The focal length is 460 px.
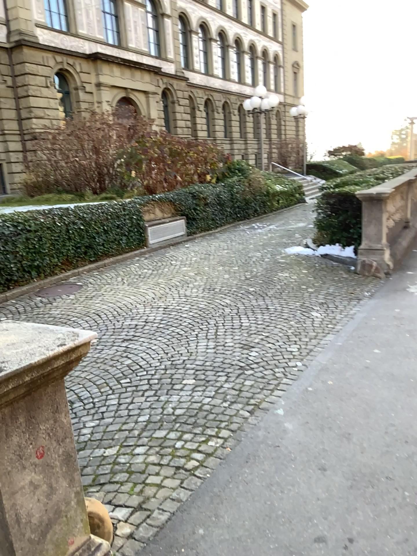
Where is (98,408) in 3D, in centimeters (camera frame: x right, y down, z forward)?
(-86, 107, 359)

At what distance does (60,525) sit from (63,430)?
38 centimetres

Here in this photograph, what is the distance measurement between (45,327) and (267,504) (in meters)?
1.45

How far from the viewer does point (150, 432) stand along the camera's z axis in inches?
122

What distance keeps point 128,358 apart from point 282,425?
208cm

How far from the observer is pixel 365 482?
7.99ft

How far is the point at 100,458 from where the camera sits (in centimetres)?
282

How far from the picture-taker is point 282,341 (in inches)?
182

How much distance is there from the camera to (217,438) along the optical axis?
293 centimetres

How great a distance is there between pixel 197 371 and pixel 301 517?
2.00 metres

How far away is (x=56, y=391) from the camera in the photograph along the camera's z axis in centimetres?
168

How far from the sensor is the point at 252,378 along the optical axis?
152 inches

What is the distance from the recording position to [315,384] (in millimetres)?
3613

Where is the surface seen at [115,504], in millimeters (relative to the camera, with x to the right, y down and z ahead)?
(-474, 1191, 2350)

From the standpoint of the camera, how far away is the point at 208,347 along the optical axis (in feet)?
15.3

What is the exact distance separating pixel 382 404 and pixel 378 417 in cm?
19

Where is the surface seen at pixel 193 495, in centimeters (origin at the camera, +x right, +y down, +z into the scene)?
(-7, 117, 240)
